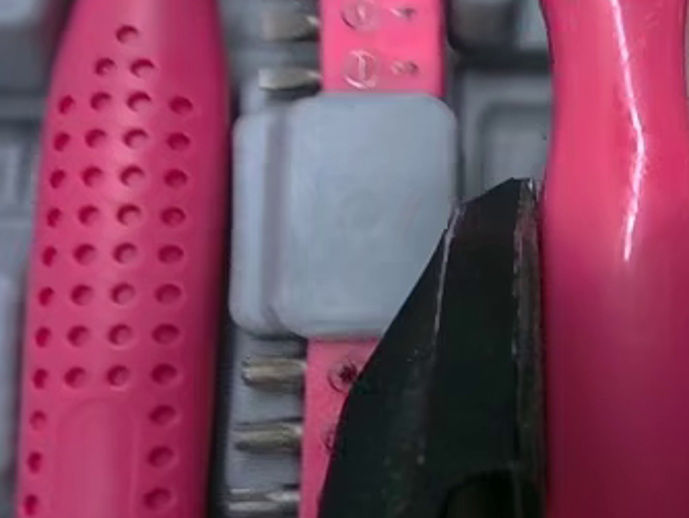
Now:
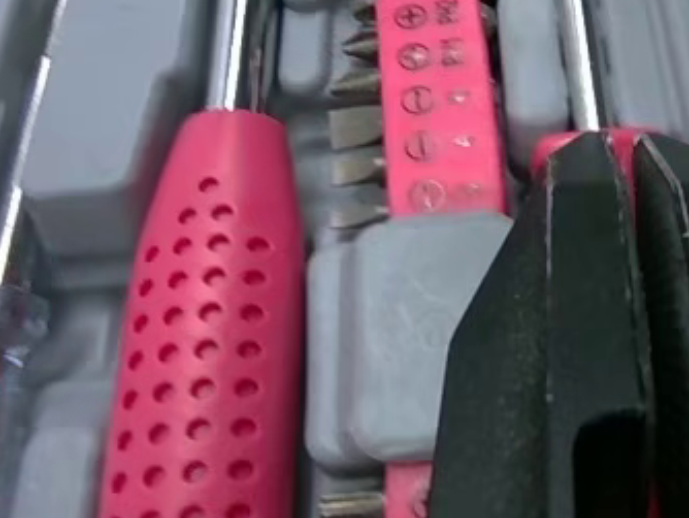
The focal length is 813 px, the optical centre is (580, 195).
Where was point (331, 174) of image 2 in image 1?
[260, 26]
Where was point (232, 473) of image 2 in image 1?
[156, 336]
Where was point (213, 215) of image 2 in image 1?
[132, 69]
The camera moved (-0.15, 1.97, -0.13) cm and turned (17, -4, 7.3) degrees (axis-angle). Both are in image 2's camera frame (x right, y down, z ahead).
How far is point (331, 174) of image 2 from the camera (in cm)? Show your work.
In image 1: (260, 26)
Lens distortion: small
With the camera's turn undone = (260, 26) rotated by (-17, 4, -7.3) degrees = (324, 307)
Shift in y = 307 - 174 = 133 px
Pixels from centre = 307 - 195 = 112 px
Depth = (focal length × move down - pixels from centre × move ahead) / shift = (813 × 1.97 - 112 × (-0.13)) / 133 = (1601.61 - (-14.56)) / 133 = 1616.17 / 133 = 12.2 cm
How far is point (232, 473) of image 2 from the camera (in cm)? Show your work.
In image 1: (156, 336)
Lens distortion: small
With the camera's turn undone = (156, 336) rotated by (-17, 4, -7.3) degrees = (222, 652)
Shift in y = 652 - 473 = 179 px
Pixels from centre = 652 - 195 = 457 px
Depth = (focal length × move down - pixels from centre × move ahead) / shift = (813 × 1.97 - 457 × (-0.13)) / 179 = (1601.61 - (-59.41)) / 179 = 1661.02 / 179 = 9.3 cm
